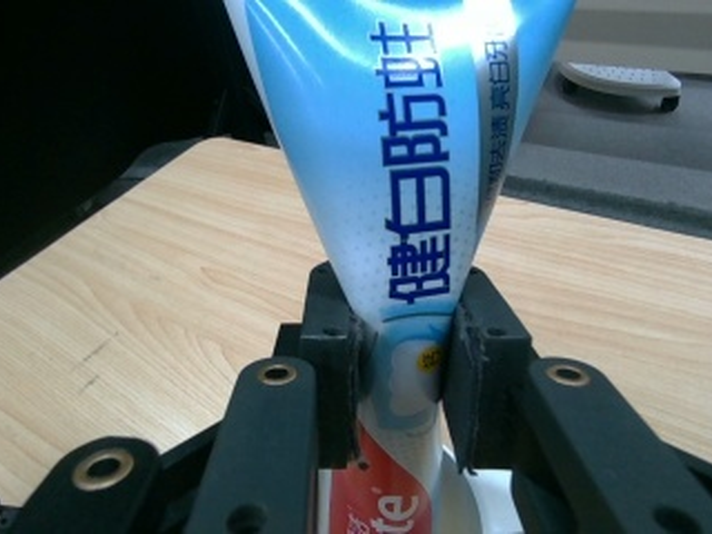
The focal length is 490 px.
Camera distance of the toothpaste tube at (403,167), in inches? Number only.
2.7
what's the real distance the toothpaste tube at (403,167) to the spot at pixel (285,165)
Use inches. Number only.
17.4
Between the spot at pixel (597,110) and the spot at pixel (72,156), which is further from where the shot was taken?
spot at pixel (597,110)
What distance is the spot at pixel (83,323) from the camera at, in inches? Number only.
14.1
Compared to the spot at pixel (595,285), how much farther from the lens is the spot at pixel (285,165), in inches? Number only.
6.4
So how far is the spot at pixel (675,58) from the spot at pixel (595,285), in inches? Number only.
44.7
